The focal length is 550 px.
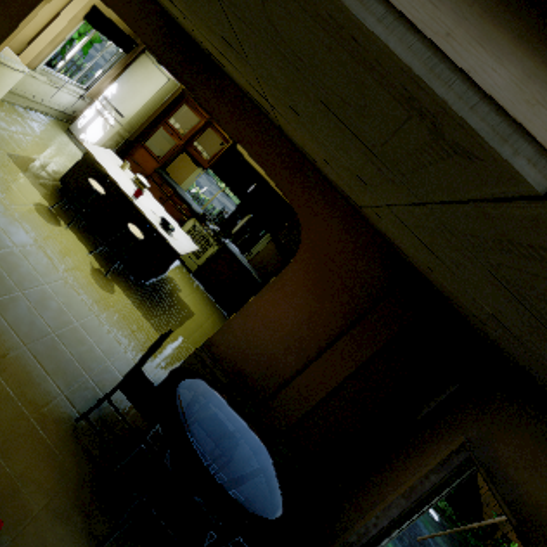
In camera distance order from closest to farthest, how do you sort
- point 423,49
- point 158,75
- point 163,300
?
point 423,49, point 163,300, point 158,75

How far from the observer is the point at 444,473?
4.82 m

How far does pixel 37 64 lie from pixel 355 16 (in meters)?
8.93

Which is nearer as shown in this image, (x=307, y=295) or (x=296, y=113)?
(x=296, y=113)

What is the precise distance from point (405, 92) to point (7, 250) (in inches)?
207

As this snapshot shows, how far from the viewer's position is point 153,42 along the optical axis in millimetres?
5560

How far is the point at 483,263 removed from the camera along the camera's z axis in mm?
1820

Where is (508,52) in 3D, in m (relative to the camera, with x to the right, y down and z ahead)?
(0.35, -0.33, 0.82)

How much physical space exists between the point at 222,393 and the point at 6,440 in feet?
6.33

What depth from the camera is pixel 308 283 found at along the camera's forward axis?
573 cm

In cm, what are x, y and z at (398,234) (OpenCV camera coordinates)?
(79, -28, 366)

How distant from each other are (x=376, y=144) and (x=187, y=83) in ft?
14.6

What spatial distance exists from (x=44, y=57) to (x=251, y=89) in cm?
582

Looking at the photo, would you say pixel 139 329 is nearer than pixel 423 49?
No

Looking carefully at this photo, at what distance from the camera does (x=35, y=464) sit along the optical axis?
151 inches

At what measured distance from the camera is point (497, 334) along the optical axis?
3595mm

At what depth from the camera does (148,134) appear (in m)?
10.0

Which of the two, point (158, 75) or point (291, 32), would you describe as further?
point (158, 75)

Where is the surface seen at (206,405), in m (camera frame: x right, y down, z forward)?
(-0.66, 1.21, 5.51)

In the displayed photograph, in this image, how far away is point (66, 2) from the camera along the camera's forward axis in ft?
24.5

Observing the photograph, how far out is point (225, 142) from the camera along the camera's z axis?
1010 cm

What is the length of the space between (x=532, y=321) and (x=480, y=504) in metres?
14.6

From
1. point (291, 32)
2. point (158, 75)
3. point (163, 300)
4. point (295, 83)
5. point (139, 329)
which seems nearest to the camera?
point (291, 32)
